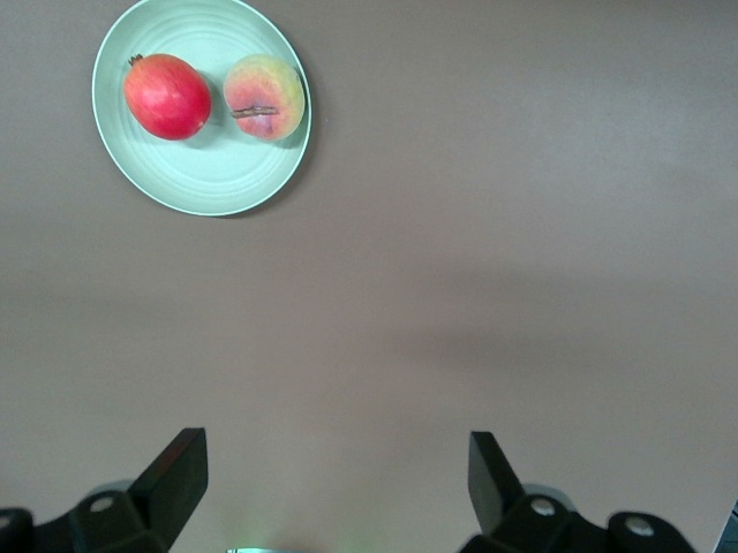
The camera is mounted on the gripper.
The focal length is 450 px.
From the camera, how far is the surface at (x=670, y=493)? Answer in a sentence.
The depth is 63.8 cm.
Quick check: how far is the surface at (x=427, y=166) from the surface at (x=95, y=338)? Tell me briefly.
Somewhere around 45.2 cm.
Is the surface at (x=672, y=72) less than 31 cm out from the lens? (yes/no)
no
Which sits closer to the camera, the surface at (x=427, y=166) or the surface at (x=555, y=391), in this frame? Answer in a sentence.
It looks like the surface at (x=427, y=166) is nearer.
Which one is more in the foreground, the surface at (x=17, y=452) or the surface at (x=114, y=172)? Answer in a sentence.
That's the surface at (x=114, y=172).
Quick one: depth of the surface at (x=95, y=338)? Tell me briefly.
Looks like 54.5 cm.
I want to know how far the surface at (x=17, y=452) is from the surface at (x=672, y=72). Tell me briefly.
Around 91.5 cm.
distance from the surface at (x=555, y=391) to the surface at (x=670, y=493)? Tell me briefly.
Around 25.5 cm, point to point.
